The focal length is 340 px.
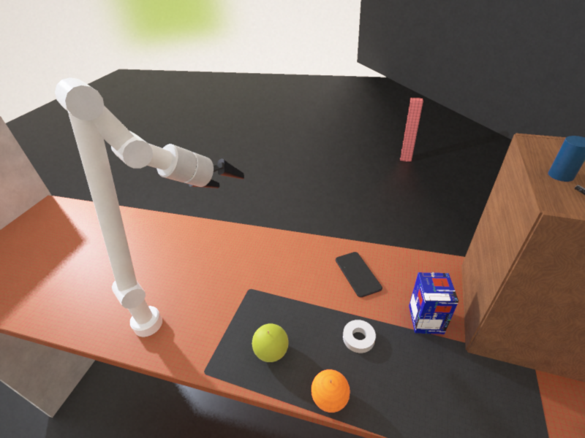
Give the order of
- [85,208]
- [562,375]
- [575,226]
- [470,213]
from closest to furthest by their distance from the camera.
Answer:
1. [575,226]
2. [562,375]
3. [85,208]
4. [470,213]

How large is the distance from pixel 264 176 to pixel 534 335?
2.394 metres

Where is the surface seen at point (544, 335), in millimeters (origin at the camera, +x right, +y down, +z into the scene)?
(473, 219, 631)

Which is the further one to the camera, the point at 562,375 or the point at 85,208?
the point at 85,208

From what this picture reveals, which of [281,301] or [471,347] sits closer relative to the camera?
[471,347]

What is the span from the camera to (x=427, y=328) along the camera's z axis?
76.1cm

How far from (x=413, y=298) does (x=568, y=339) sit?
284 mm

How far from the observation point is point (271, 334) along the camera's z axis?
28.14 inches

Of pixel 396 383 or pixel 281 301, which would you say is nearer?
pixel 396 383

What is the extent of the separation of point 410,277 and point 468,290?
0.143 meters

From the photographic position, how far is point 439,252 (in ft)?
6.825

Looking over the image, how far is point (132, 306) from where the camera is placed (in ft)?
2.428

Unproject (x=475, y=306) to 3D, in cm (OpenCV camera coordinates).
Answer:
(39.4, 19.0, 72.3)

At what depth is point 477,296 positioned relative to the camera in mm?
720

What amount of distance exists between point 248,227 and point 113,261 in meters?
0.477

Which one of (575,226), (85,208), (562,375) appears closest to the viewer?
(575,226)

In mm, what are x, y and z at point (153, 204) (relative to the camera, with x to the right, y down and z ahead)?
(-1084, -112, 2629)

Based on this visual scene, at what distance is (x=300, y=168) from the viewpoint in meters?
2.920

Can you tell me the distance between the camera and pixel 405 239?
217.9cm

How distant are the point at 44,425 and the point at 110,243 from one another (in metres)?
1.358

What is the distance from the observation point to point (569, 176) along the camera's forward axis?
0.534 meters

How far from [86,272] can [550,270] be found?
1113mm

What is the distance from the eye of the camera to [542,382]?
0.680m
